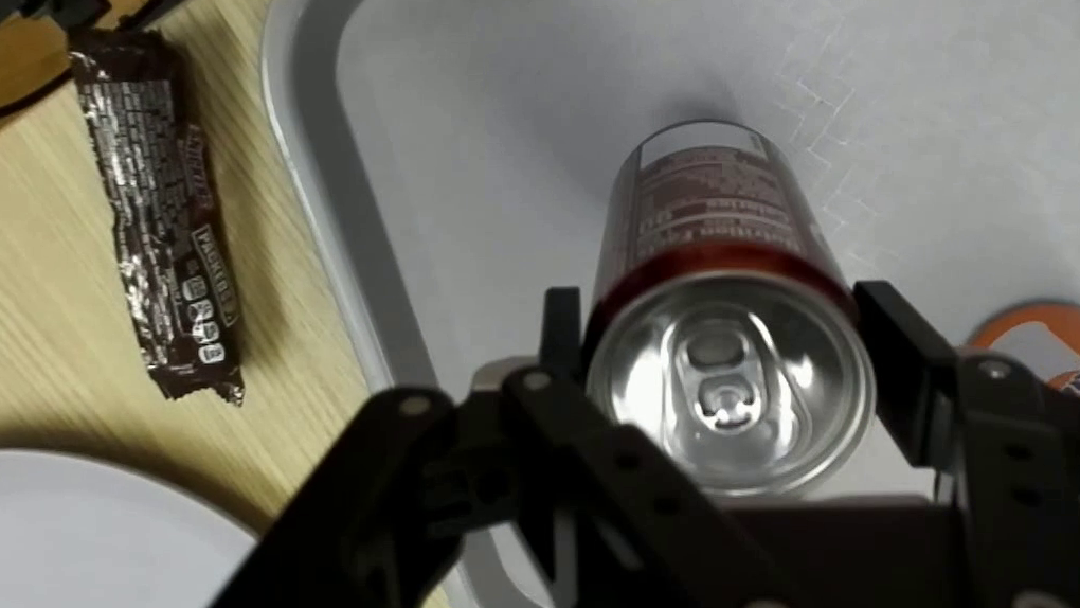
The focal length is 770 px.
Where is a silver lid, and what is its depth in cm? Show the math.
Pixel: (732, 362)
Edges: (641, 295), (845, 457)
Size in pixels = sqrt((845 - 641)^2 + (457 - 295)^2) = 260 px
True size: about 4.9 cm
Distance from the camera = focal length * true size / size in pixels = 770 * 4.9 / 260 = 14.5 cm
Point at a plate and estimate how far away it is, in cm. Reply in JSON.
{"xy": [49, 542], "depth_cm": 33.5}
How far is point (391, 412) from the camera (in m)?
0.114
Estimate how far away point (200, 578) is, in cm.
33.4
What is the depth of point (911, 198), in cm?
26.2
